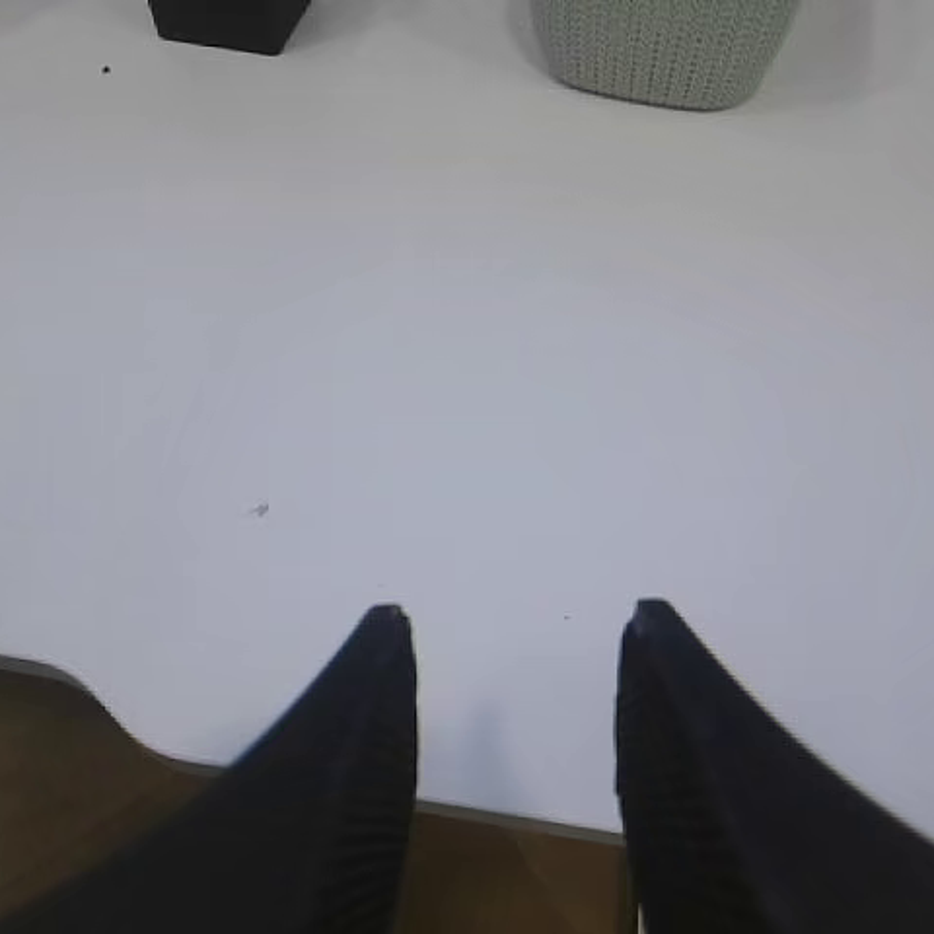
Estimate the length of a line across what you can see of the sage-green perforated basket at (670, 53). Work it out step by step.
Real span ≈ 12.4 cm
Edge pixels: (545, 54), (775, 54)
Span in the image = 775 − 545 = 230 px
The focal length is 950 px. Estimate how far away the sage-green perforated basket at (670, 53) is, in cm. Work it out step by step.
Distance = focal length × real span / span in the image = 950 × 12.4 / 230 = 51.2 cm
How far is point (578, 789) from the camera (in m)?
0.317
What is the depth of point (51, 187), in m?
0.473
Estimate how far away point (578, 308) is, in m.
0.442
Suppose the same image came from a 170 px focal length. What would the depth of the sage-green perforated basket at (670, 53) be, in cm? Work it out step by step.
Distance = focal length × real span / span in the image = 170 × 12.4 / 230 = 9.2 cm
